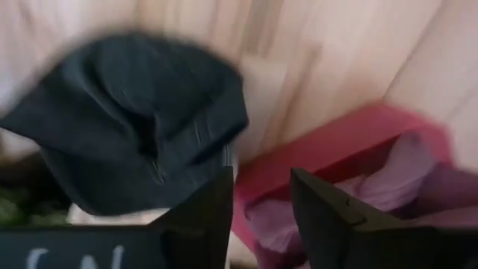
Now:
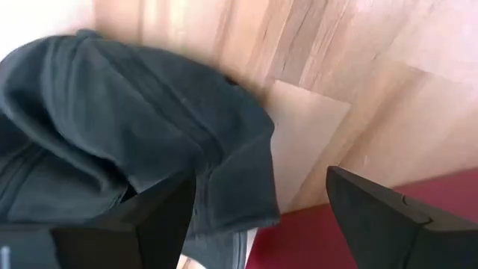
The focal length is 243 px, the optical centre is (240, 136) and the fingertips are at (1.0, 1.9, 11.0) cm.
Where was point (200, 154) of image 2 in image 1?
[201, 101]
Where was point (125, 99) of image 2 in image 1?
[158, 68]
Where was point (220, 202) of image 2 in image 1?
[214, 124]
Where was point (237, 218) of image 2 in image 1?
[225, 131]
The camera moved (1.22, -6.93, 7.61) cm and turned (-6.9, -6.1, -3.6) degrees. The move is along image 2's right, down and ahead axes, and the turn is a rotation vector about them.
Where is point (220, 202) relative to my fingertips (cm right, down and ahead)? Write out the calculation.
In image 1: (214, 124)
Lens distortion: small
Corrected for the turn = (214, 124) rotated by (6.9, 6.1, 3.6) degrees = (242, 94)
Disparity in y = 94 − 202 = -108 px
Pixels from centre = 94 − 136 = -42 px
Depth = (focal length × move down − pixels from centre × move ahead) / disparity = (243 × (-6.93) − (-42) × 7.61) / (-108) = (-1683.99 − (-319.62)) / (-108) = -1364.37 / (-108) = 12.6 cm
Right of the camera = (x − centre x) × depth / focal length = (220 − 240) × 12.6 / 243 = -1.0 cm
Down from the camera = (y − centre y) × depth / focal length = (202 − 136) × 12.6 / 243 = 3.4 cm
From the fingertips = (right, down, depth) − fingertips = (-1.0, 3.4, 12.6) − (1.0, 1.9, 11.0) = (-2.0, 1.5, 1.6) cm
If I closed now, would that point be between the fingertips? no
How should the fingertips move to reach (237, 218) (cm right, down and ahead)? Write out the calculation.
In image 1: (225, 131)
Lens distortion: small
Corrected for the turn = (225, 131) rotated by (6.9, 6.1, 3.6) degrees = (252, 101)
Disparity in y = 101 − 218 = -117 px
Pixels from centre = 101 − 136 = -35 px
Depth = (focal length × move down − pixels from centre × move ahead) / disparity = (243 × (-6.93) − (-35) × 7.61) / (-117) = (-1683.99 − (-266.35)) / (-117) = -1417.64 / (-117) = 12.1 cm
Right of the camera = (x − centre x) × depth / focal length = (237 − 240) × 12.1 / 243 = -0.1 cm
Down from the camera = (y − centre y) × depth / focal length = (218 − 136) × 12.1 / 243 = 4.1 cm
From the fingertips = (right, down, depth) − fingertips = (-0.1, 4.1, 12.1) − (1.0, 1.9, 11.0) = (-1.1, 2.2, 1.1) cm
If I closed now, would that point be between the fingertips? no
